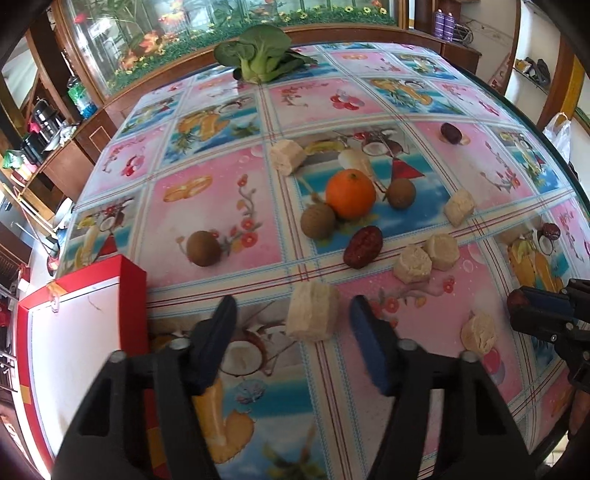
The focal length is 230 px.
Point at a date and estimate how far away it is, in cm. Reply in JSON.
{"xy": [365, 244], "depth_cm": 12.7}
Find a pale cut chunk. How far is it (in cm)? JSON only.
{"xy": [312, 315], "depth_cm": 10.4}
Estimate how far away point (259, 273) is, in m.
0.142
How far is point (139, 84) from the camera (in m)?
0.743
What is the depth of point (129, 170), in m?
0.230
